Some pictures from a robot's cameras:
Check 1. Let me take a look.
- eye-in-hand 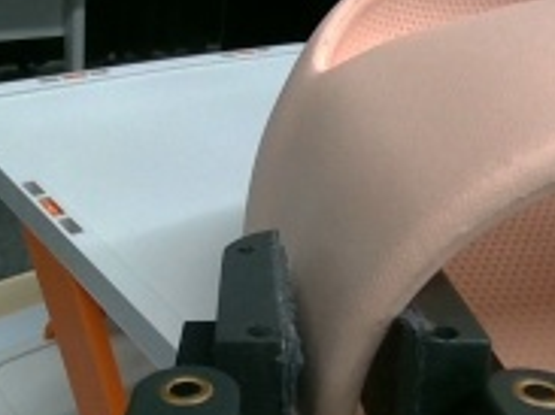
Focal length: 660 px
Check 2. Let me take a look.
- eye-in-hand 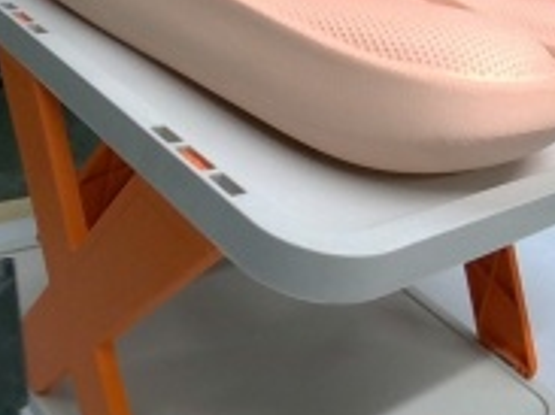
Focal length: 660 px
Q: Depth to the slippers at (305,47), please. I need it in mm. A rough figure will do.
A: 168 millimeters
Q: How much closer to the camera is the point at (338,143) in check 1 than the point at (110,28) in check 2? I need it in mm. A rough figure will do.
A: 116 millimeters
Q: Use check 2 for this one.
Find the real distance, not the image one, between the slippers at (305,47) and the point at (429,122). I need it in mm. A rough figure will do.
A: 38 millimeters
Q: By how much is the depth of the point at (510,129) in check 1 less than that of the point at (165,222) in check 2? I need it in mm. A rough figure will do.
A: 87 millimeters
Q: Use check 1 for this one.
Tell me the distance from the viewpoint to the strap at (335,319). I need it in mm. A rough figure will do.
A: 86 millimeters
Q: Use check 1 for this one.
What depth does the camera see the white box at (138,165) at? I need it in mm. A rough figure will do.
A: 256 millimeters
